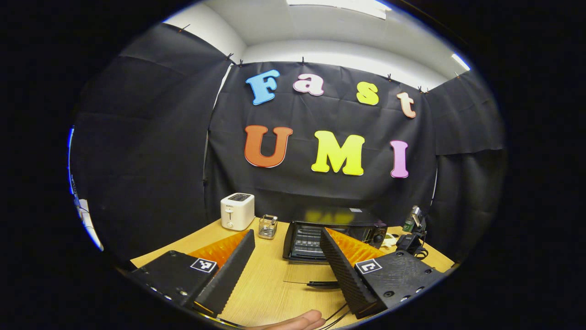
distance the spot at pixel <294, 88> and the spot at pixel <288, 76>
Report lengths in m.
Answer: 0.141
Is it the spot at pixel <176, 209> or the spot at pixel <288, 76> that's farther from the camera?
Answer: spot at pixel <288, 76>
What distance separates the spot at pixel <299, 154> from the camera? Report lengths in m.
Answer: 0.860
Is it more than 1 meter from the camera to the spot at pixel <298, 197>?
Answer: no
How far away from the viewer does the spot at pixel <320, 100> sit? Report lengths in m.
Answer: 0.867
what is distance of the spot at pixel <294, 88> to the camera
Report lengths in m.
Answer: 0.887
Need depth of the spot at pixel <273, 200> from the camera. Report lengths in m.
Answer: 0.859
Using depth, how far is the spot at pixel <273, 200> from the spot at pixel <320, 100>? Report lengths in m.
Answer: 0.801
